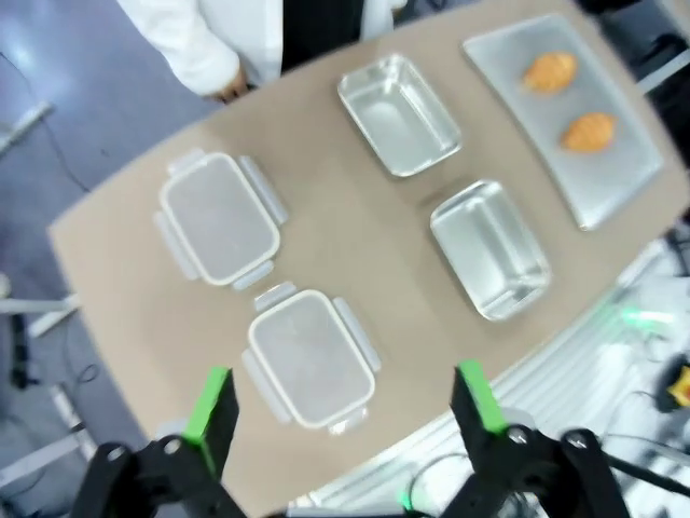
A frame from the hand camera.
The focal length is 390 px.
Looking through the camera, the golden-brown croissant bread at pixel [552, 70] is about 58.4 centimeters away.
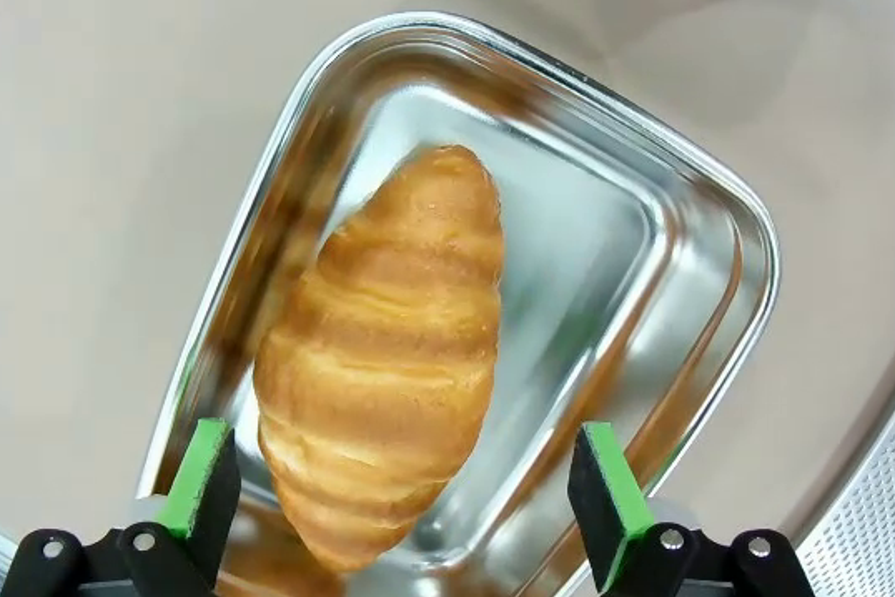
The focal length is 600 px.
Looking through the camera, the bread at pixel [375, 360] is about 15.2 centimeters away.
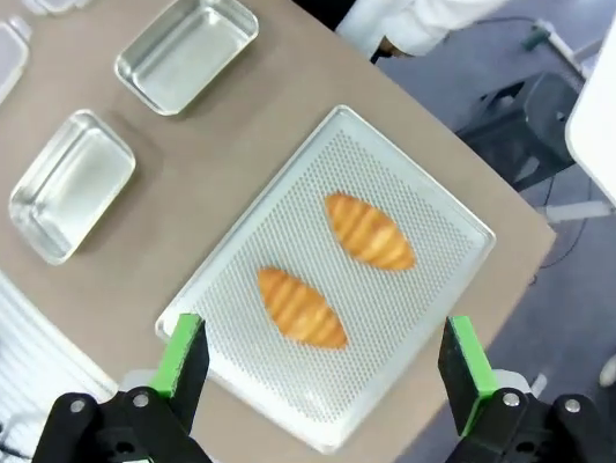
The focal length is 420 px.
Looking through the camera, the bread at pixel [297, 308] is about 50.5 centimeters away.
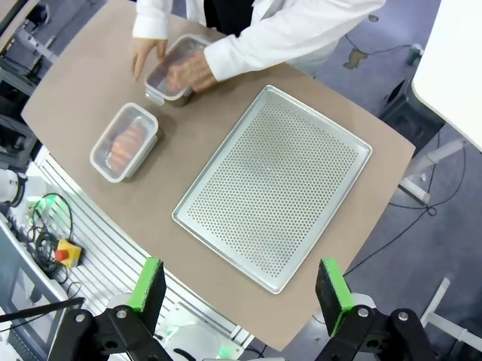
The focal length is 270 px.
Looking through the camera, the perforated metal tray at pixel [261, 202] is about 61.7 centimeters away.
